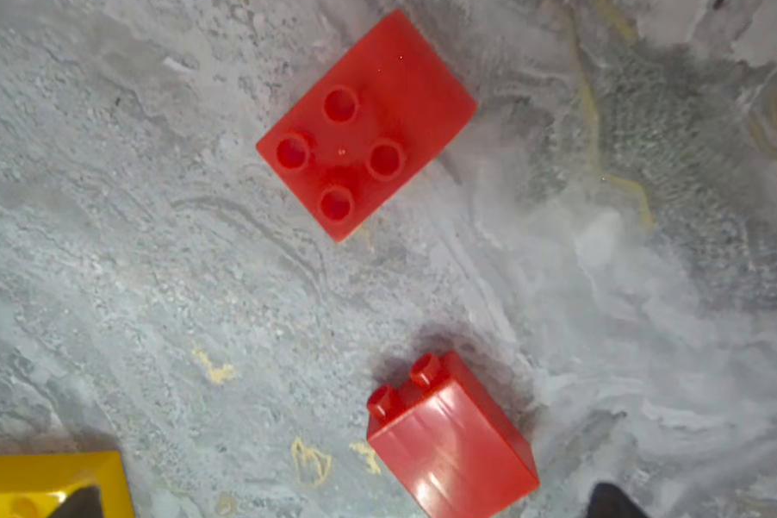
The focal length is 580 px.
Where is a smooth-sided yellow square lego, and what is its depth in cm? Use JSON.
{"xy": [4, 493], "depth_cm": 18.3}
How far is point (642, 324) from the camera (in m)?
0.16
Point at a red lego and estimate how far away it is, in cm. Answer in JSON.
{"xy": [383, 112], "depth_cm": 14.0}
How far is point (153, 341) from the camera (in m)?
0.18
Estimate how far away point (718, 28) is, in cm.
14.2
